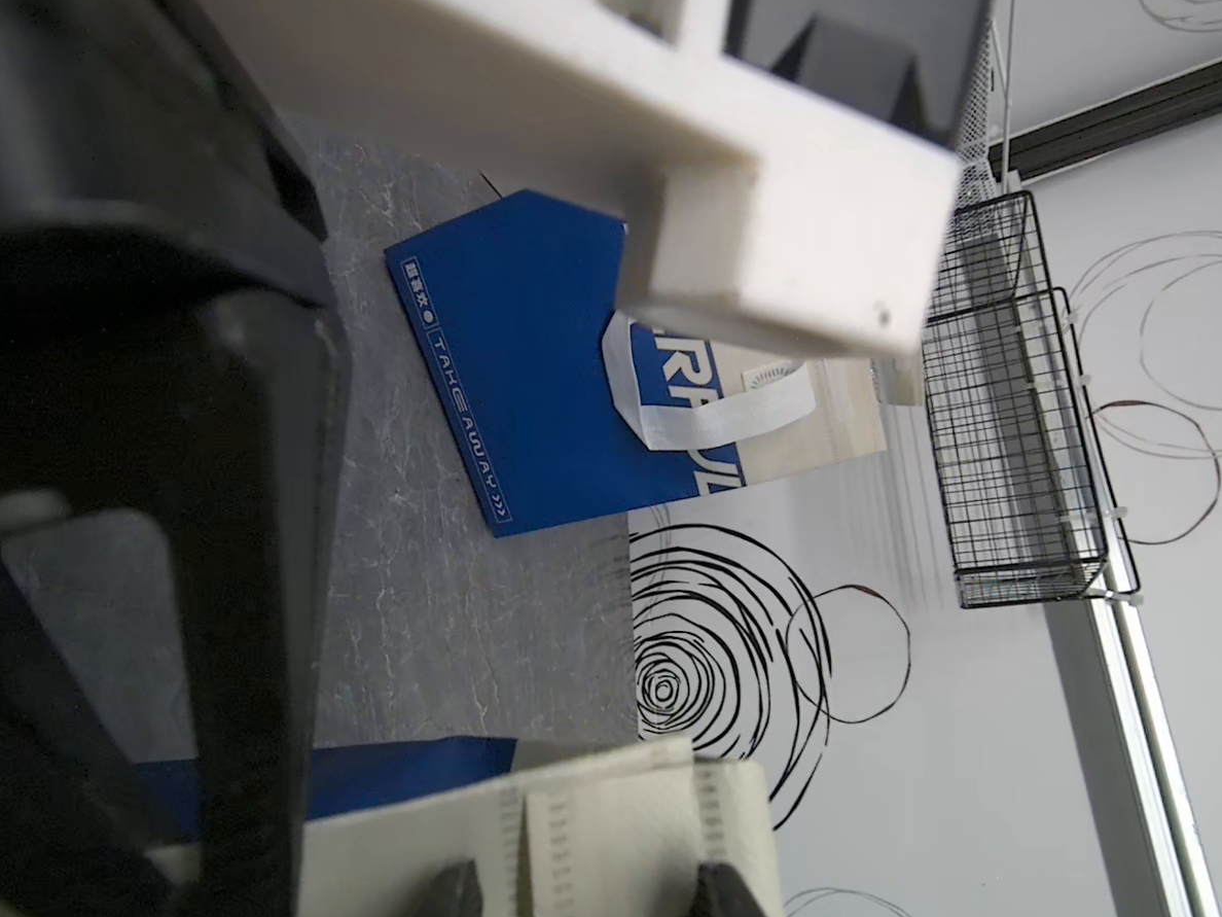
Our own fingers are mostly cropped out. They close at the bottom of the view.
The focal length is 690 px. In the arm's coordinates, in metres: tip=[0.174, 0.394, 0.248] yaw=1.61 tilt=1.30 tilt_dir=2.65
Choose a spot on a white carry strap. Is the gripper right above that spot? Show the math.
White carry strap: pixel (749, 414)
Where the gripper would land: (594, 897)
Offset right in the image ≈ 0.225 m
Offset up in the image ≈ 0.232 m
Image right, in the arm's axes = (cos(yaw), sin(yaw)) = (cos(1.61), sin(1.61)) = (-0.039, 0.999)
Image up, in the arm's axes = (-sin(yaw), cos(yaw)) = (-0.999, -0.039)
Move = offset right × image right + offset up × image up = 0.225 × (-0.039, 0.999) + 0.232 × (-0.999, -0.039) = (-0.241, 0.216) m
New position = tip + move = (0.174, 0.394) + (-0.241, 0.216) = (-0.067, 0.610) m
Length of the move = √((-0.241)² + 0.216²) = 0.324 m
Lined up (within 0.02 m)? 0.324 ≥ 0.02, so no
